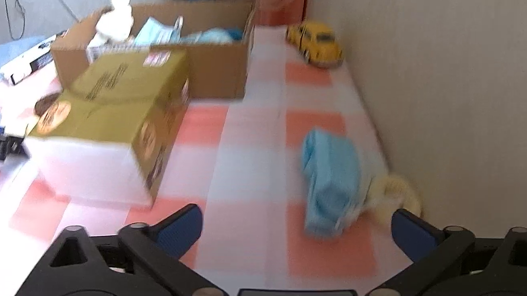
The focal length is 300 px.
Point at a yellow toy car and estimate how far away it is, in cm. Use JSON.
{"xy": [316, 43], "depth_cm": 36.8}
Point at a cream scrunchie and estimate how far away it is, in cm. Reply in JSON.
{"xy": [396, 190], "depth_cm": 20.1}
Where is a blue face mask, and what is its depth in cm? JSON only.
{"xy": [328, 178], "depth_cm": 17.5}
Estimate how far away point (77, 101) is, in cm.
17.1
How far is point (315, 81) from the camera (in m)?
0.343
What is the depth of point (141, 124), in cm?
16.4
